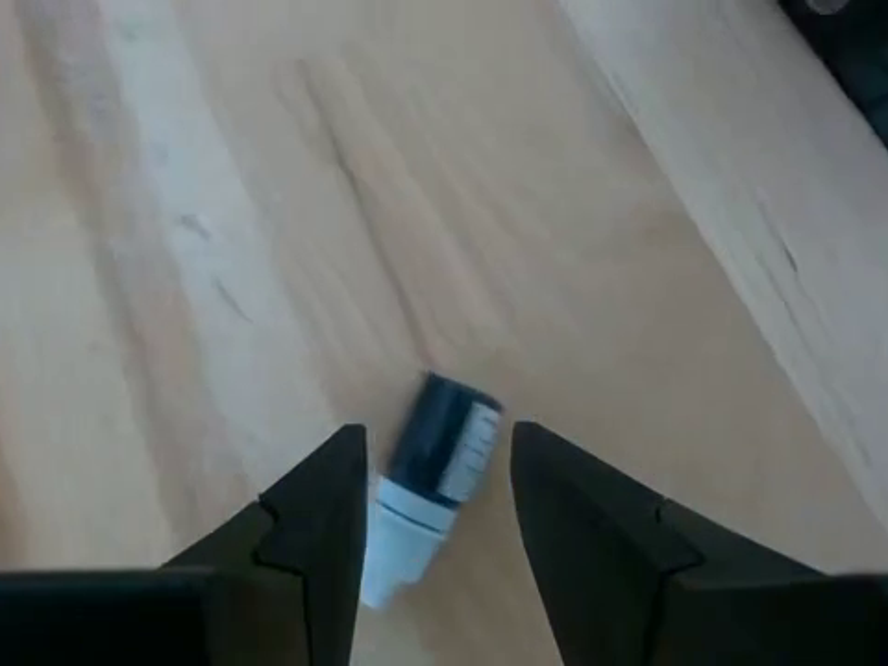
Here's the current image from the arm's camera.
what in-plane offset gets the end effector aligned with the white cap in the wrist cam view
I need it in millimetres. Answer in a sentence.
Go 4 mm left and 18 mm down.
Tell me how to nudge the arm so it's aiming right at the tiny bottle. I need it in millimetres. Tell me briefly.
Approximately 1 mm left and 12 mm down.
